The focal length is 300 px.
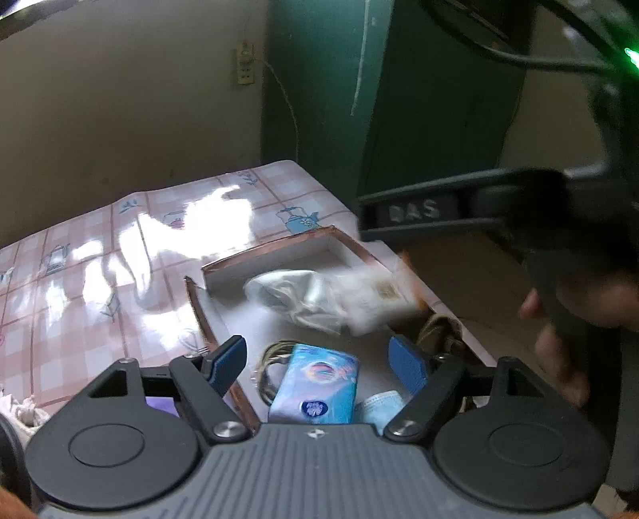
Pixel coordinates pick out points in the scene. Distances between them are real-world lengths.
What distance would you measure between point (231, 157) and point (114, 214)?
77.7 centimetres

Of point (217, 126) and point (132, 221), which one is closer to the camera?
point (132, 221)

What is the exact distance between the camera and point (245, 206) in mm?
427

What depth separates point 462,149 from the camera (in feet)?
2.88

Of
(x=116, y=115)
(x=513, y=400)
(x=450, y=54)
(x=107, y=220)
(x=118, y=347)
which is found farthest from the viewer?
(x=116, y=115)

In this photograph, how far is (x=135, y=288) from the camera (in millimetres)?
293

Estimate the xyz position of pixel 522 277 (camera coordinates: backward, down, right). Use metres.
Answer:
(-1.151, 0.009, 0.910)

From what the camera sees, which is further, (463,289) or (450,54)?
(463,289)

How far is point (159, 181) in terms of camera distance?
0.95 metres

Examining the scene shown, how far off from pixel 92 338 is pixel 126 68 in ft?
2.90

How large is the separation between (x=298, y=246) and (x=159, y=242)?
0.19m

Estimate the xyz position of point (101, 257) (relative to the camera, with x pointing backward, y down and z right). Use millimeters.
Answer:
(-317, -24, -295)

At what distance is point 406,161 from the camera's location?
0.76 m

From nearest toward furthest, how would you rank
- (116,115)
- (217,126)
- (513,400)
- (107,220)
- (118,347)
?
(513,400)
(118,347)
(107,220)
(116,115)
(217,126)

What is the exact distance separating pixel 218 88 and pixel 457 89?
2.546ft

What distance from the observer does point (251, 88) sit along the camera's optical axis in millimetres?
913

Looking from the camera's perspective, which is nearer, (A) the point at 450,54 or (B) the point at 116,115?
(A) the point at 450,54

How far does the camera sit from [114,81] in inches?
24.00

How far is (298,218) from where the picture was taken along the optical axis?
422 mm

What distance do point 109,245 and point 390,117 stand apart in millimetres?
631

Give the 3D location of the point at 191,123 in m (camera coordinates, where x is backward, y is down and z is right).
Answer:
(-0.880, -0.534, -0.463)

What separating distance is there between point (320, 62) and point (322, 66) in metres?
0.02

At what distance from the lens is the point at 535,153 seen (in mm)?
962
